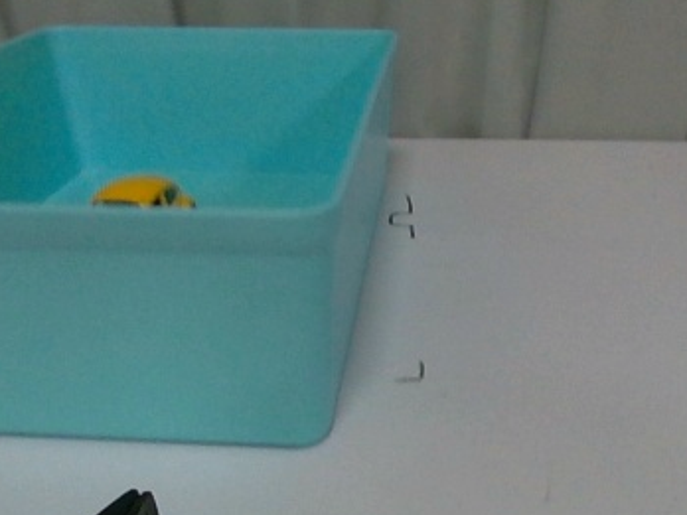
**Tell me: the surface at (x=409, y=265) or the surface at (x=249, y=196), which is nearer the camera?**
The surface at (x=409, y=265)

**Tell me the distance from the camera to the surface at (x=192, y=367). [m] No need to be exact.**
About 0.31 m

**I'd like the distance from the camera to the surface at (x=413, y=218). [m] No need to be exact.**
About 0.55 m

**between the surface at (x=407, y=58) and the surface at (x=283, y=480) which is further from camera**
The surface at (x=407, y=58)

**Could you check if the surface at (x=152, y=377) is closer to the camera than 0.16 m? (yes/no)**
No

